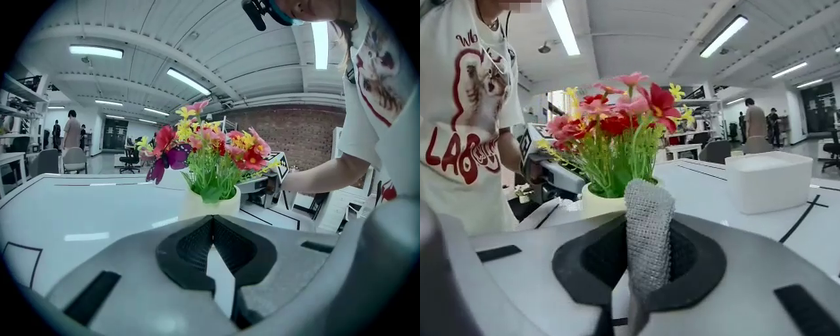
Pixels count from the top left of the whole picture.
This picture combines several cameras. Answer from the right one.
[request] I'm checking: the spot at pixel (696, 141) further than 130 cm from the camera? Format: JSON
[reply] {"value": true}
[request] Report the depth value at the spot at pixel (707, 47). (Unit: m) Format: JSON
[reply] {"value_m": 1.668}
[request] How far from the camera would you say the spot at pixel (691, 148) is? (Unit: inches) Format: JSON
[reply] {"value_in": 87.6}
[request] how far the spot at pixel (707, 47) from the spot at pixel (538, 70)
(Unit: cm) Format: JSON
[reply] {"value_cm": 380.0}
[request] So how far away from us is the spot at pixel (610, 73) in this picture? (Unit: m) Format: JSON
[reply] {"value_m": 3.172}
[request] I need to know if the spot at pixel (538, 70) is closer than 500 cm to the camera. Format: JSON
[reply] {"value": true}
